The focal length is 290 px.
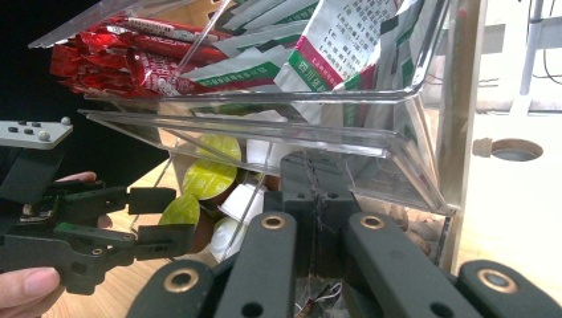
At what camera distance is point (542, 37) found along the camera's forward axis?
4.527 feet

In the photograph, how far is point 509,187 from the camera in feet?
0.953

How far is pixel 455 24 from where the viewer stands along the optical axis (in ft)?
0.351

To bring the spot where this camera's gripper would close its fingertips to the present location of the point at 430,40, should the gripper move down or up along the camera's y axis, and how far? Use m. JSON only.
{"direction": "up", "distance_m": 0.038}

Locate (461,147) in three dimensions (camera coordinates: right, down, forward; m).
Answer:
(0.078, -0.005, 0.123)

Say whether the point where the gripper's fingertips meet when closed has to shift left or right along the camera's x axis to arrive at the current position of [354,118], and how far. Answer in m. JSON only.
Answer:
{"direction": "right", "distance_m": 0.022}

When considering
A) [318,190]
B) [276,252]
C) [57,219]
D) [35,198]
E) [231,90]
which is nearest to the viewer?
[276,252]

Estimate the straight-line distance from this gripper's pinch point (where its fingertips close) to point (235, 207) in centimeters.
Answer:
13.7

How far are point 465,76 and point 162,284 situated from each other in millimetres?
125

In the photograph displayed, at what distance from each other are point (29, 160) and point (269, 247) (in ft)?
0.645

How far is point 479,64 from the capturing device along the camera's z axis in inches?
4.36

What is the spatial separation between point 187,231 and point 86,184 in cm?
10.3

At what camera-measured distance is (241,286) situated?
5.1 centimetres

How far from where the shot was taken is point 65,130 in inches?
7.43

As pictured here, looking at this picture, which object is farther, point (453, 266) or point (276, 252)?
point (453, 266)

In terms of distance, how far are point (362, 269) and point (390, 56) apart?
7.7 cm

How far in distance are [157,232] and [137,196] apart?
0.227 ft

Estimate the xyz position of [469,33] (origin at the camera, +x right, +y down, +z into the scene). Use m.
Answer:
(0.071, -0.047, 0.107)

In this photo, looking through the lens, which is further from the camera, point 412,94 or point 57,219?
point 57,219

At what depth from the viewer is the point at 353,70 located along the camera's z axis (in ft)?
0.432

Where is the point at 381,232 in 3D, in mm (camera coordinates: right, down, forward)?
(24, 18, 68)

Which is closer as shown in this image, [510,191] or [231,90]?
[231,90]

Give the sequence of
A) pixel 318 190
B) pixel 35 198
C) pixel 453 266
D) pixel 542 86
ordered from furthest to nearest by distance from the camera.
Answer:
1. pixel 542 86
2. pixel 35 198
3. pixel 453 266
4. pixel 318 190

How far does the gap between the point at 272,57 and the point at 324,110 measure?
5.1 cm

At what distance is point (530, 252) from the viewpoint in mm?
231

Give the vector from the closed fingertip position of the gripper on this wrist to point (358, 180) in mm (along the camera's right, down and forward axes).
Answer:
(31, 5, 34)

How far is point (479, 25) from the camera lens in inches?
4.14
